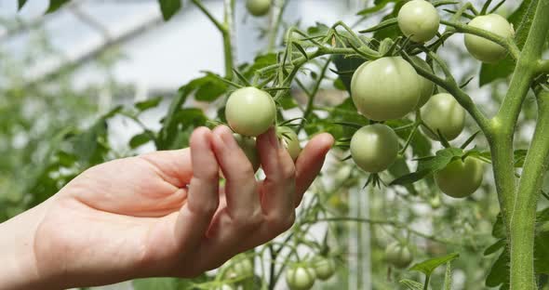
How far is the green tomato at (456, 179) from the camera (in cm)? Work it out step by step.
Opposite edges: (434, 177), (483, 177)
Real size ~ 3.2 cm
Apparent size = 483 - 434 = 49 px
Focal length ~ 1350 px
Depth = focal length * real size / apparent size = 1350 * 3.2 / 49 = 88.2 cm
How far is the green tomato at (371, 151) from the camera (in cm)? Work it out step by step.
Opposite edges: (349, 148), (399, 148)
Real size ~ 3.2 cm
Apparent size = 399 - 349 = 50 px
Depth = focal length * real size / apparent size = 1350 * 3.2 / 50 = 86.4 cm
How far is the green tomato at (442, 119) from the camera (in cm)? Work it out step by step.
Opposite edges: (447, 93), (448, 140)
Real size ~ 3.2 cm
Apparent size = sqrt((448 - 447)**2 + (140 - 93)**2) = 47 px
Depth = focal length * real size / apparent size = 1350 * 3.2 / 47 = 91.9 cm
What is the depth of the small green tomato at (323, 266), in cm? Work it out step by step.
Opposite edges: (321, 256), (321, 280)
Real size ~ 2.4 cm
Apparent size = 280 - 256 = 24 px
Depth = focal length * real size / apparent size = 1350 * 2.4 / 24 = 135.0 cm
